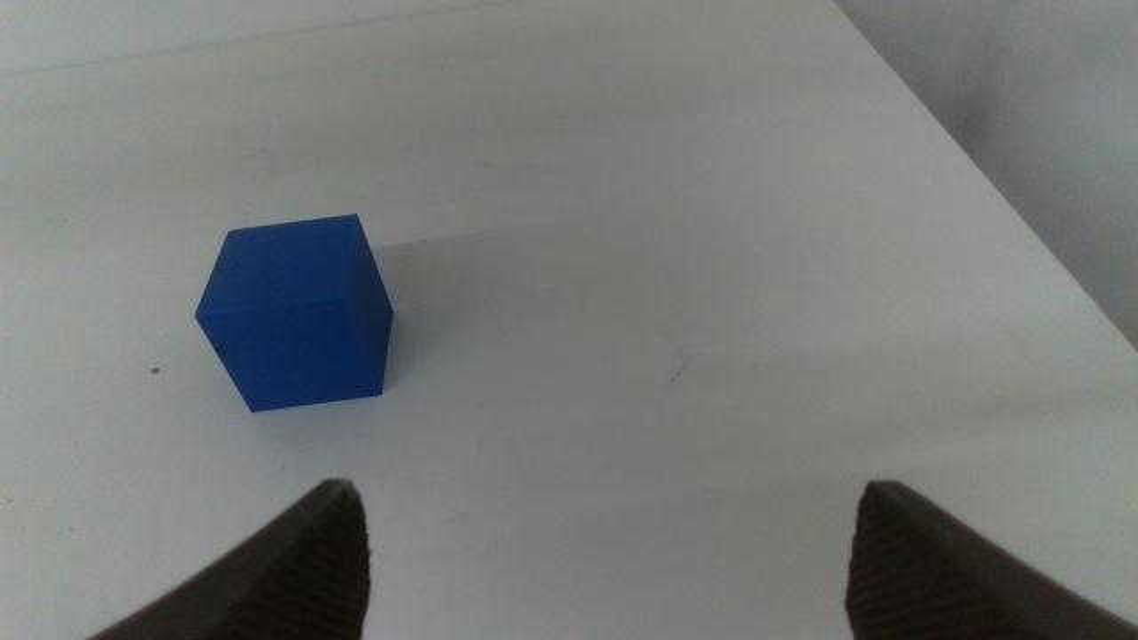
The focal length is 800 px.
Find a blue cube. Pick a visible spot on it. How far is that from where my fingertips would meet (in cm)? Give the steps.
Where the fingertips would meet: at (614, 532), depth ≈ 11.9 cm
Blue cube: at (297, 313), depth ≈ 27.7 cm
Ahead = object depth − fingertip depth = 27.7 − 11.9 = 15.8 cm
Right of the fingertips ≈ -10.0 cm
Down from the fingertips ≈ -3.3 cm
Straight-line distance = √(ahead² + right² + down²) = √(15.8² + (-10.0)² + (-3.3)²) = 19.0 cm
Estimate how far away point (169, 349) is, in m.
0.342
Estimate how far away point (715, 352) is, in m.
0.310
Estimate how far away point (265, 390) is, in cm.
30.2
